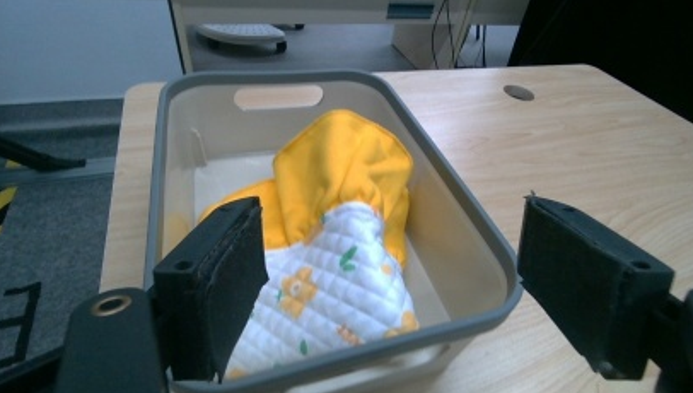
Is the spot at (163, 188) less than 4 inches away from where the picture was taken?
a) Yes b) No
b)
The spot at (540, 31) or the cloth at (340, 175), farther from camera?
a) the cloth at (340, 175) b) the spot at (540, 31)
b)
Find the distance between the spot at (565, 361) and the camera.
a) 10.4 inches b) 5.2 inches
a)
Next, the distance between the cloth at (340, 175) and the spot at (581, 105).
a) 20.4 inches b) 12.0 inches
a)
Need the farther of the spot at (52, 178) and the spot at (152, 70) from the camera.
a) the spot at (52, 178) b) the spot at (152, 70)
b)
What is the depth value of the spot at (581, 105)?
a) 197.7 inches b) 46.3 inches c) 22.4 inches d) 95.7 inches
c)
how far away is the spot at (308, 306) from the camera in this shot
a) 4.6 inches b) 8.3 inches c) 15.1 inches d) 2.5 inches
b)
